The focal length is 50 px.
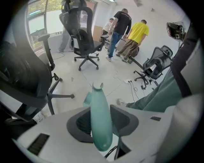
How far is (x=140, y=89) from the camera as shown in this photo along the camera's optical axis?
1.527m

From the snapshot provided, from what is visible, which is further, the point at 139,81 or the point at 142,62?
the point at 142,62

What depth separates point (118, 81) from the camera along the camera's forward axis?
1443mm

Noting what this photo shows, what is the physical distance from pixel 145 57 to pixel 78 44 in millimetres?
3531

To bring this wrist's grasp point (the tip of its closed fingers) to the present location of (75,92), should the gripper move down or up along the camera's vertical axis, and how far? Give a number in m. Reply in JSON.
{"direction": "down", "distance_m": 0.211}

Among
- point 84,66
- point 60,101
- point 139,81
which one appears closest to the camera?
point 60,101

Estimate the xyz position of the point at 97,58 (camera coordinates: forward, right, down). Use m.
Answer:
(1.853, -0.239, -0.893)

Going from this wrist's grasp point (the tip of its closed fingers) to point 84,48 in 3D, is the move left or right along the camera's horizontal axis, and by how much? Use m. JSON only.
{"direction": "left", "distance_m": 0.363}

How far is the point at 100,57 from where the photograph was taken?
201.1cm

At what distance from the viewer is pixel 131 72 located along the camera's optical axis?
198.5 centimetres

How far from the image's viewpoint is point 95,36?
3.217 metres

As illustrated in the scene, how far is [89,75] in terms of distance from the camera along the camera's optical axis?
129.6 centimetres

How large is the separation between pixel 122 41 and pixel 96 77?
2924 mm

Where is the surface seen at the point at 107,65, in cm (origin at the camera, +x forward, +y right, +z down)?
(176.4, 18.9, -56.2)

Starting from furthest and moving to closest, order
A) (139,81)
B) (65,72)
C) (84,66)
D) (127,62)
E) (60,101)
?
1. (127,62)
2. (139,81)
3. (84,66)
4. (65,72)
5. (60,101)

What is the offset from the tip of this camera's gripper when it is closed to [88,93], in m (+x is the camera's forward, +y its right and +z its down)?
(0.911, -0.321, 0.227)

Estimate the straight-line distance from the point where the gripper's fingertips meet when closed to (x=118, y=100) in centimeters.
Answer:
111.7

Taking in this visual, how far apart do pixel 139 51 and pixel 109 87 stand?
318.7cm

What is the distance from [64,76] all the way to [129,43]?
2.998 metres

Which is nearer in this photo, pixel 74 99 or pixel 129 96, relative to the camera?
pixel 74 99

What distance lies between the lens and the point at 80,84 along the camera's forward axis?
109.5cm

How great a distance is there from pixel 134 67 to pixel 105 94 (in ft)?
7.810

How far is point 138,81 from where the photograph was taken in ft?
5.698

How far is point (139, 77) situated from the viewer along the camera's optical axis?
1.682m

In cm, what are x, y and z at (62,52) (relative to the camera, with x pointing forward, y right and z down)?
(159.8, -180.3, -123.7)

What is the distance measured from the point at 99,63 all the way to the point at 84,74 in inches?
27.91

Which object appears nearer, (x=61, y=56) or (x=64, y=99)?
(x=64, y=99)
